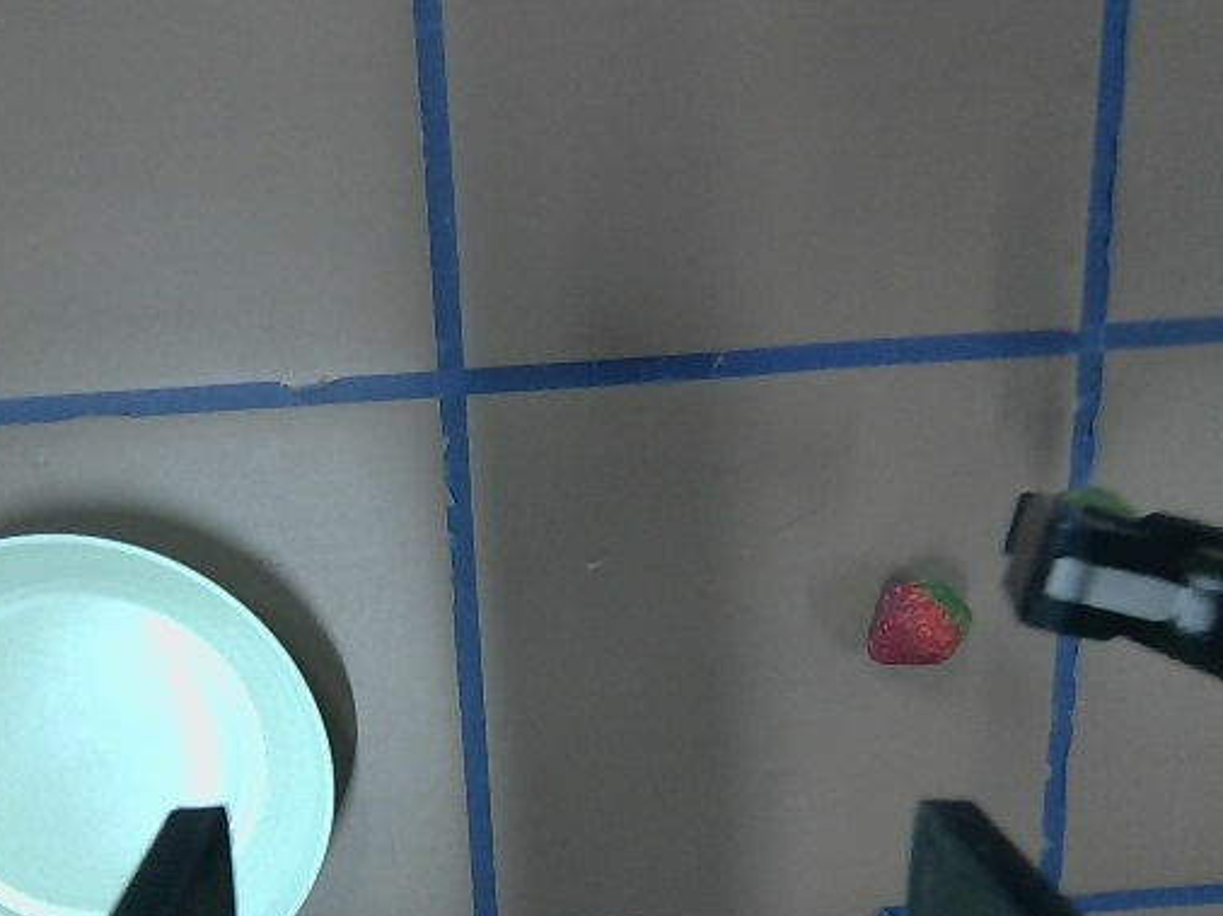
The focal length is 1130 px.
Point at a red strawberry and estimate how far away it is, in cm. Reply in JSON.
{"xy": [922, 619], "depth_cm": 41.4}
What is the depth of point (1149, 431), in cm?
42.5
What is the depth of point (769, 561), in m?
0.435
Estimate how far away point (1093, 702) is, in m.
0.452
